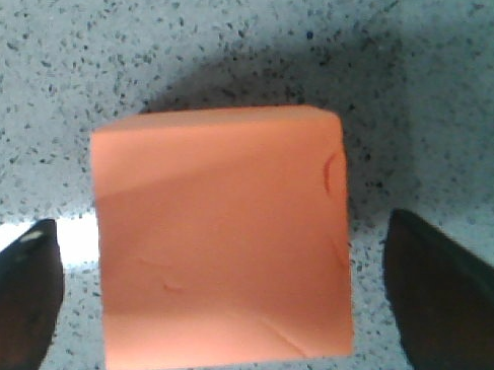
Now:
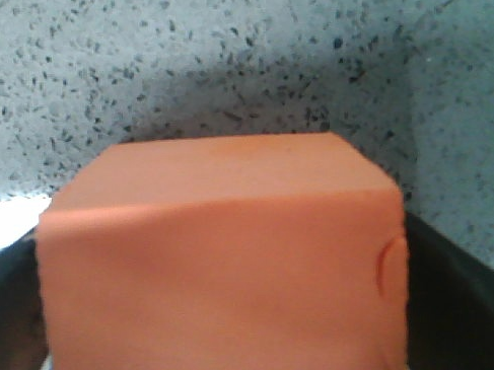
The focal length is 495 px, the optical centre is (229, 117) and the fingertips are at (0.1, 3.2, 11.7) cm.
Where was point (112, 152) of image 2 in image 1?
[133, 117]
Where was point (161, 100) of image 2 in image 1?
[172, 80]
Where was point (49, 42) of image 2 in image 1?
[86, 34]
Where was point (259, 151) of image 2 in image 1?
[247, 112]
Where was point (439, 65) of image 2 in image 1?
[389, 52]
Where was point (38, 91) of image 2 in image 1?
[77, 72]
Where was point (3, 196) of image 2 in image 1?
[47, 156]
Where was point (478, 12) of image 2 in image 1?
[417, 11]
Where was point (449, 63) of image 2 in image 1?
[397, 50]
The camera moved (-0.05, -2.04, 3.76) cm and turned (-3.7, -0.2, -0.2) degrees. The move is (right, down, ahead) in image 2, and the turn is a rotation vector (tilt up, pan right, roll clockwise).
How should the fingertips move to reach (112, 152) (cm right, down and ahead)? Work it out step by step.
Same point in image 1: (133, 117)
Lens distortion: small
Without the rotation = (133, 117) rotated by (3.7, 0.2, 0.2) degrees = (135, 85)
Shift in y = 85 - 152 = -67 px
Pixels from centre = 85 - 117 = -32 px
Depth = (focal length × move down - pixels from centre × move ahead) / shift = (495 × (-2.04) - (-32) × 3.76) / (-67) = (-1009.8 - (-120.32)) / (-67) = -889.48 / (-67) = 13.3 cm
Right of the camera = (x - centre x) × depth / focal length = (112 - 229) × 13.3 / 495 = -3.1 cm
Down from the camera = (y - centre y) × depth / focal length = (152 - 117) × 13.3 / 495 = 0.9 cm
From the fingertips = (right, down, depth) - fingertips = (-3.1, 0.9, 13.3) - (0.1, 3.2, 11.7) = (-3.2, -2.3, 1.6) cm
Would the fingertips close on that exact spot? no
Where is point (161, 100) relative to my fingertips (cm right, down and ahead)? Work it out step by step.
Same point in image 1: (172, 80)
Lens distortion: small
Without the rotation = (172, 80) rotated by (3.7, 0.2, 0.2) degrees = (174, 47)
Shift in y = 47 - 100 = -53 px
Pixels from centre = 47 - 117 = -70 px
Depth = (focal length × move down - pixels from centre × move ahead) / shift = (495 × (-2.04) - (-70) × 3.76) / (-53) = (-1009.8 - (-263.2)) / (-53) = -746.6 / (-53) = 14.1 cm
Right of the camera = (x - centre x) × depth / focal length = (161 - 229) × 14.1 / 495 = -1.9 cm
Down from the camera = (y - centre y) × depth / focal length = (100 - 117) × 14.1 / 495 = -0.5 cm
From the fingertips = (right, down, depth) - fingertips = (-1.9, -0.5, 14.1) - (0.1, 3.2, 11.7) = (-2.0, -3.7, 2.4) cm
Would the fingertips close on that exact spot? no
